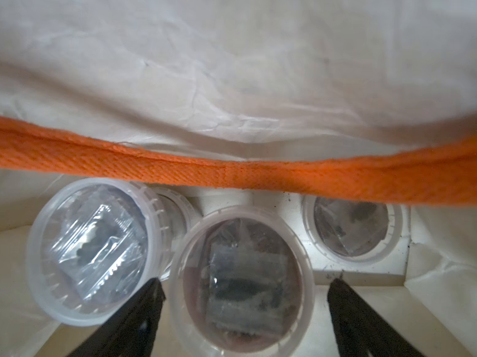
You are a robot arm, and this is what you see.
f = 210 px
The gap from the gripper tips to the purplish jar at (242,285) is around 0.3 centimetres.
